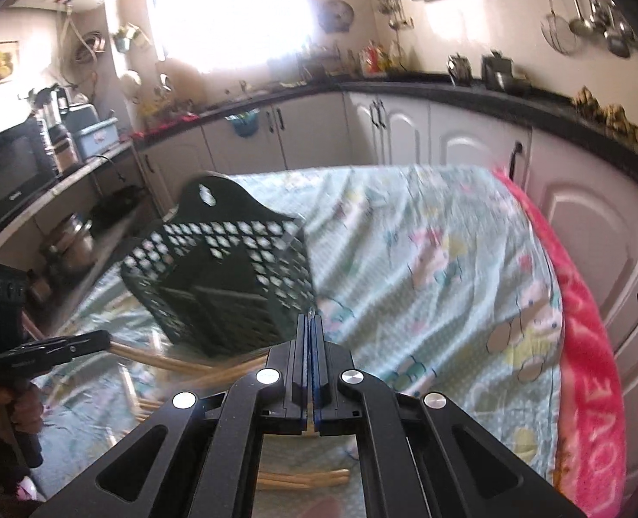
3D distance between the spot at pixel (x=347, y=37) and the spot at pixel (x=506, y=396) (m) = 2.22
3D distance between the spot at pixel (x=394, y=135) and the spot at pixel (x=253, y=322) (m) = 1.05
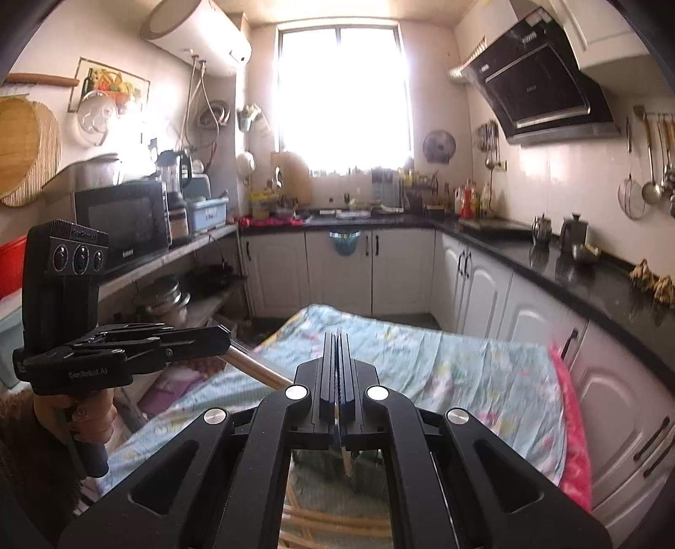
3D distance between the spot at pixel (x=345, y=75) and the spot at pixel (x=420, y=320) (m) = 2.13
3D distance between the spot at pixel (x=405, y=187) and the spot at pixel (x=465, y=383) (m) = 1.76
